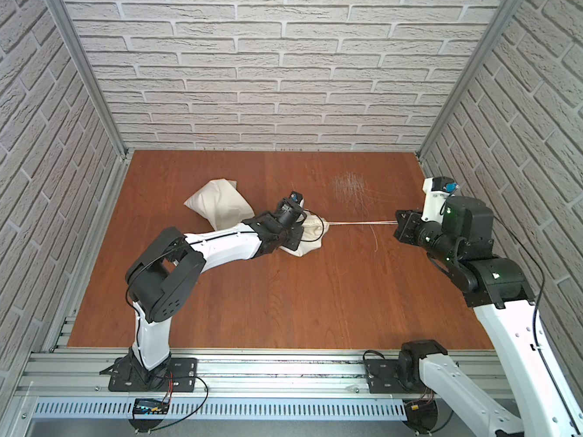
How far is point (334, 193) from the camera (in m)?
1.104
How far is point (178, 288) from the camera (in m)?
0.480
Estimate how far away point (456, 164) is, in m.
1.067
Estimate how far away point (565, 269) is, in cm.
68.8
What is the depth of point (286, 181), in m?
1.146
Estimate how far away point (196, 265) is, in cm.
48.7
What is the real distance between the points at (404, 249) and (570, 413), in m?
0.598
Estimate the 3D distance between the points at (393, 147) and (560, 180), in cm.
58.5
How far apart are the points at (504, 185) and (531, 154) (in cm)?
11.7
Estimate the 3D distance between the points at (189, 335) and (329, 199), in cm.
61.0
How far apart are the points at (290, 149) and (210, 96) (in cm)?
38.3
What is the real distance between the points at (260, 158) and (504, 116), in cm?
75.6
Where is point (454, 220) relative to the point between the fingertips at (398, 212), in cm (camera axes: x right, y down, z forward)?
-0.1, -0.8, -20.6
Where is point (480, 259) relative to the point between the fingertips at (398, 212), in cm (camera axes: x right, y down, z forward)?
3.5, 5.5, -21.4
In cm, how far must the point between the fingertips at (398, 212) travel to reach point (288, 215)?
25.4
